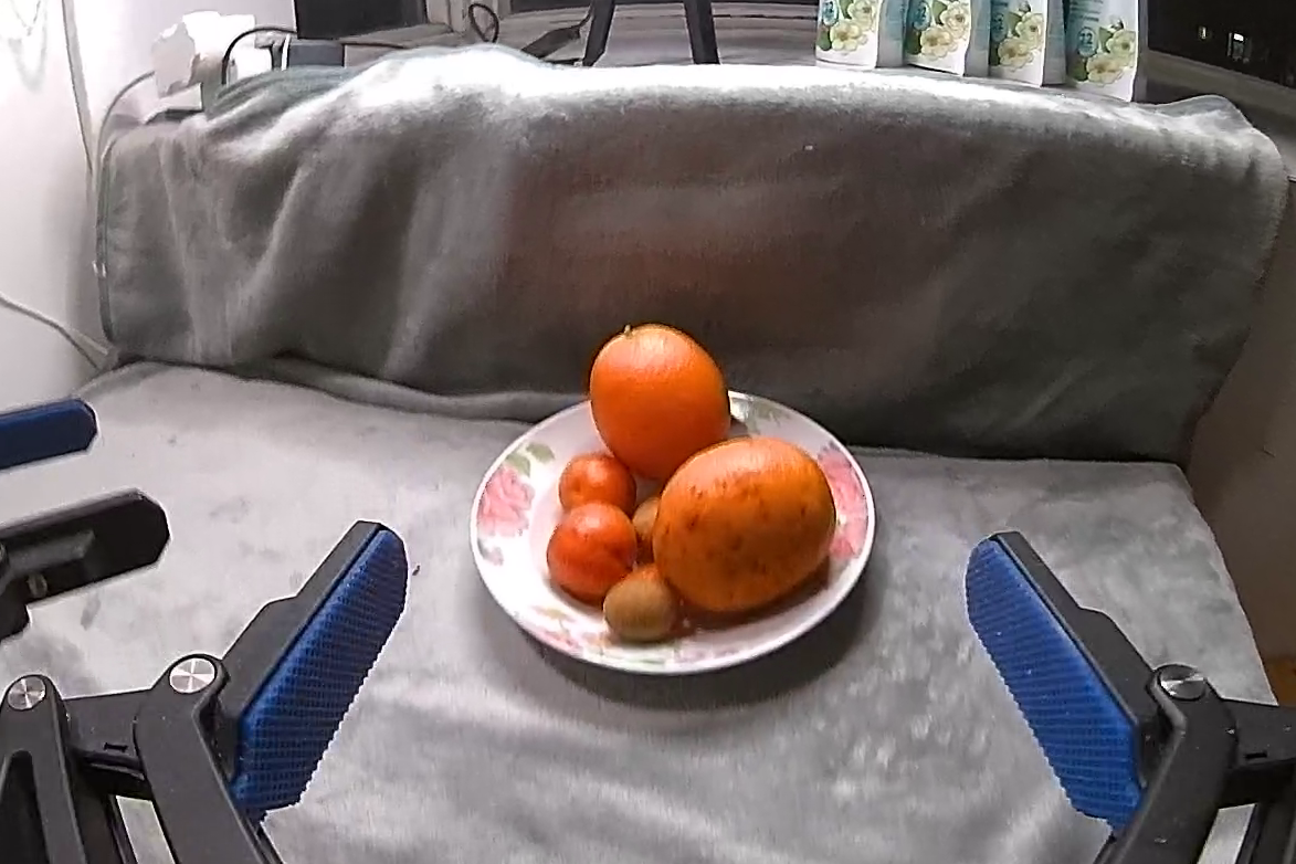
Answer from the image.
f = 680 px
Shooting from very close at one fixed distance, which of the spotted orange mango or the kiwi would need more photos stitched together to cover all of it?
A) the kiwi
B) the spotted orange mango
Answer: B
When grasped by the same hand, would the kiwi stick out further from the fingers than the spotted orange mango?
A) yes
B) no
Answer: B
